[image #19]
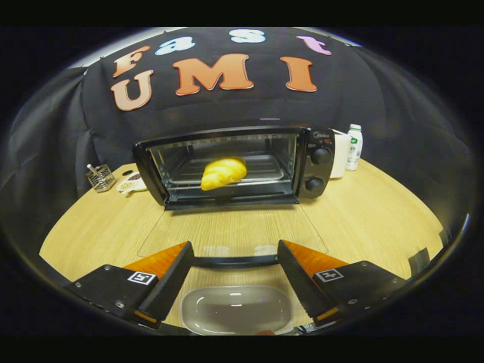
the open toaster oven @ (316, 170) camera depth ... 278 millimetres
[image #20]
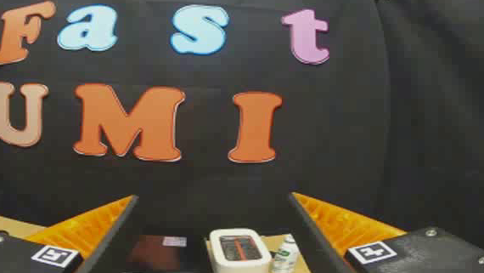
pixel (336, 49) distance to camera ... 1009 millimetres
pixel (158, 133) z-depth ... 901 millimetres
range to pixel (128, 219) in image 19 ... 318 millimetres
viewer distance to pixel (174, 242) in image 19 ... 254 millimetres
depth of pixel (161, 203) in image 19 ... 324 millimetres
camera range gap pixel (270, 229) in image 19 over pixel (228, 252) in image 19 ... 39 millimetres
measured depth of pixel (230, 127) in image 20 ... 943 millimetres
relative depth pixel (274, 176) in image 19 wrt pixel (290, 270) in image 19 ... 209 millimetres
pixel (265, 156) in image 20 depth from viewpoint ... 970 millimetres
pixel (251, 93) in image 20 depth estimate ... 950 millimetres
